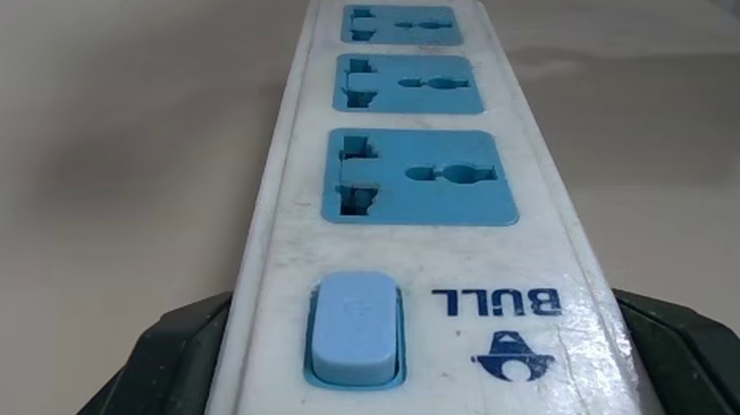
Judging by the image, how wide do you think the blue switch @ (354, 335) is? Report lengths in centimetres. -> 1.1
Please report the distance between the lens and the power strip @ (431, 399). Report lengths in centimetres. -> 7.5
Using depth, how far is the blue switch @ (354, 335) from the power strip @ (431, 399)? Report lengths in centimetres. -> 1.2
